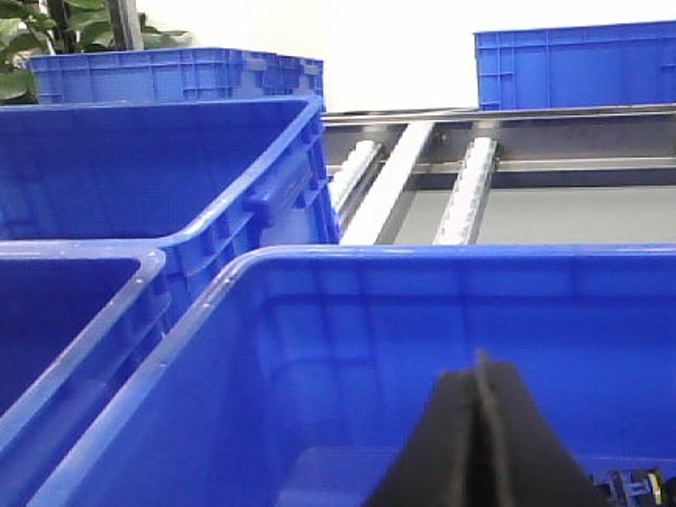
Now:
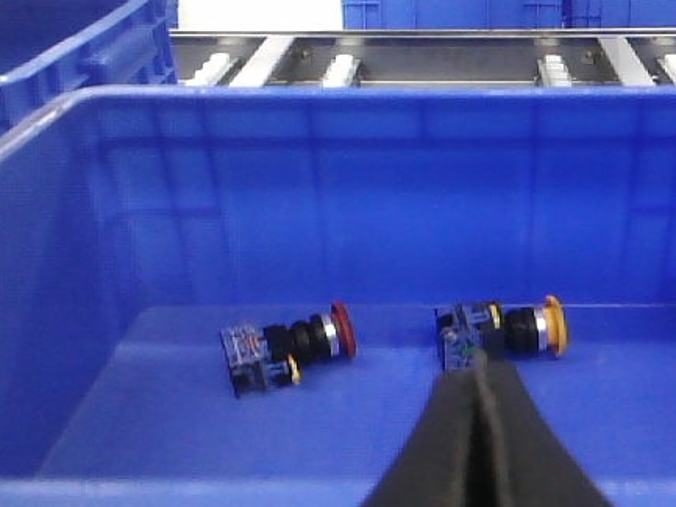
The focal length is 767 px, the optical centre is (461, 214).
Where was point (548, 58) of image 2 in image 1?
out of view
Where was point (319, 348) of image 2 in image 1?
out of view
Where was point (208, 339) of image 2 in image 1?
[363, 486]
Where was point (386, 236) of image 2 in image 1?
[537, 387]
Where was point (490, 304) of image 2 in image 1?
[649, 473]
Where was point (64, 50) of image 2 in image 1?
[232, 196]
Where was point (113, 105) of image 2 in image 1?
[279, 265]
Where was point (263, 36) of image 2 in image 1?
[404, 123]
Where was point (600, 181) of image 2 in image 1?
out of view
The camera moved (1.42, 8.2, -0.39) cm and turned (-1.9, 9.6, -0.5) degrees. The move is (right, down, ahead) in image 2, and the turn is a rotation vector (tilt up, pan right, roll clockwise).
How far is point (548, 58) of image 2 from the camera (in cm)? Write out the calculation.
In image 1: out of view, so can't triangulate
Depth ≈ 112.0 cm
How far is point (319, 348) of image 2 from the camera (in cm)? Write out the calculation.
In image 1: out of view, so can't triangulate
Depth ≈ 47.3 cm
